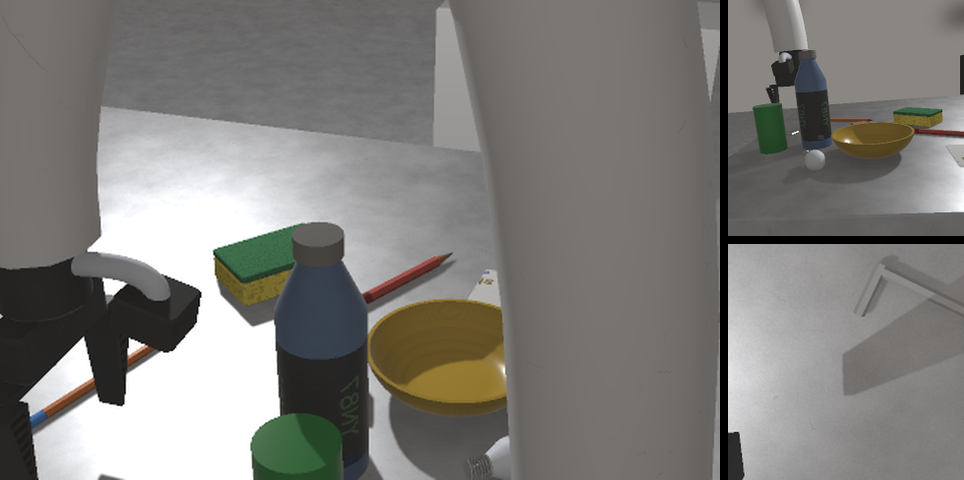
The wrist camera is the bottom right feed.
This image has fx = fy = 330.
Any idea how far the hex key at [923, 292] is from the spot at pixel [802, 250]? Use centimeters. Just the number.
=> 4.9
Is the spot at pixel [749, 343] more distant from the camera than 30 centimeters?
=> no
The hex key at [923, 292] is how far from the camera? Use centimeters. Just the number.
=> 12.3
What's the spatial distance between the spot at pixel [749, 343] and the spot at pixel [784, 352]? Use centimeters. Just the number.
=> 1.5
